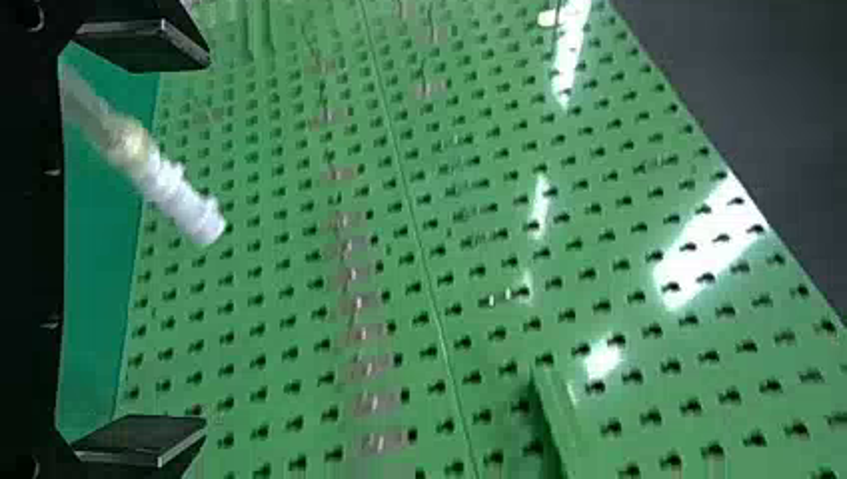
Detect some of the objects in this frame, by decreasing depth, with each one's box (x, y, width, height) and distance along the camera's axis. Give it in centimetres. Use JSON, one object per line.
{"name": "green pegboard panel", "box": [118, 0, 729, 479], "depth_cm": 67.4}
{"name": "white plastic tube", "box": [60, 64, 166, 181], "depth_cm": 35.4}

